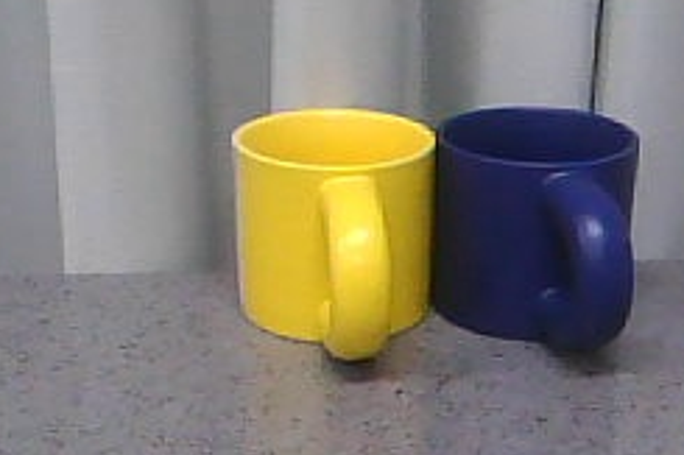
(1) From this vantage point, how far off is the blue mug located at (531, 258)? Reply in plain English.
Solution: The camera sees the blue mug located at (531, 258) at a depth of 58.4 centimeters.
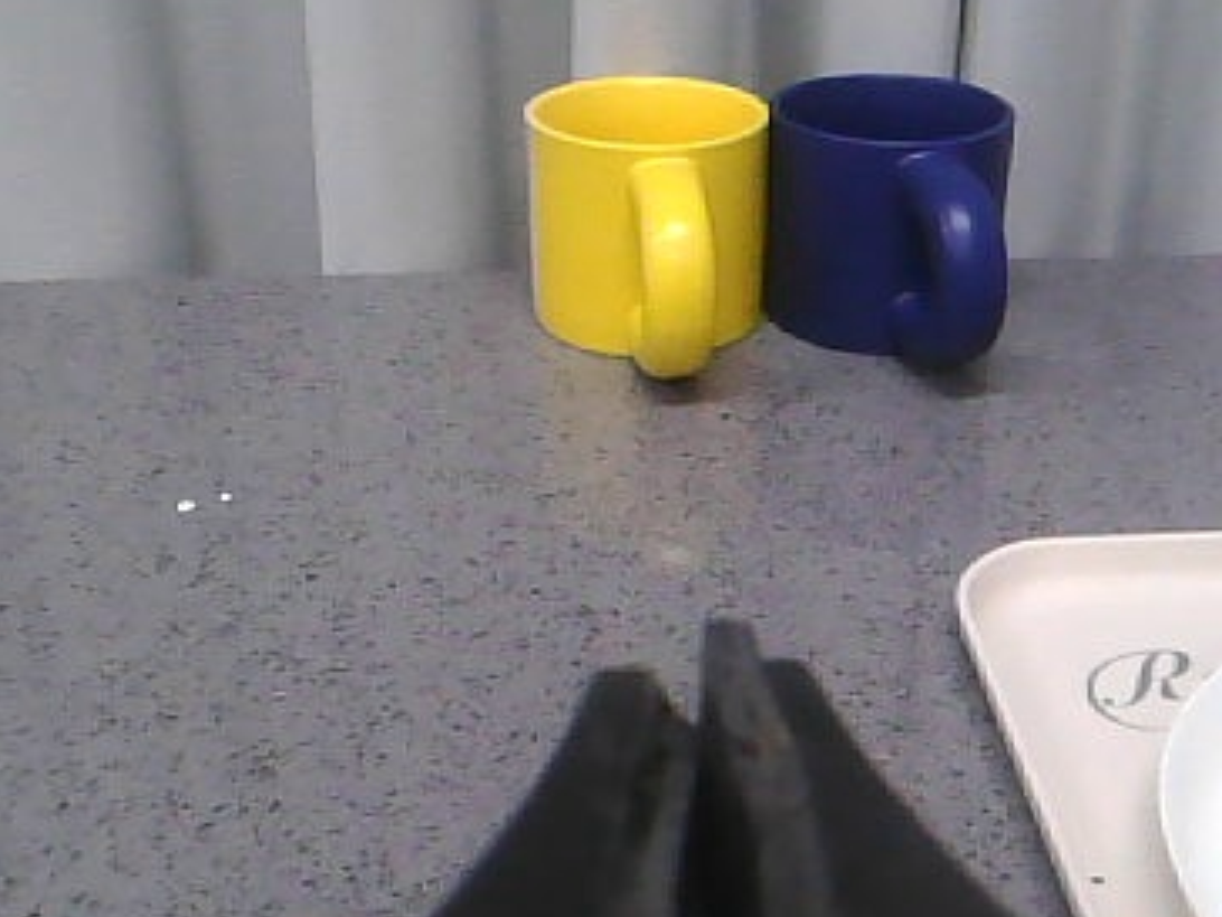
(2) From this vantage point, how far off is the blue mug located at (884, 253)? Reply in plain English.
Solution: The camera sees the blue mug located at (884, 253) at a depth of 58.3 centimeters.
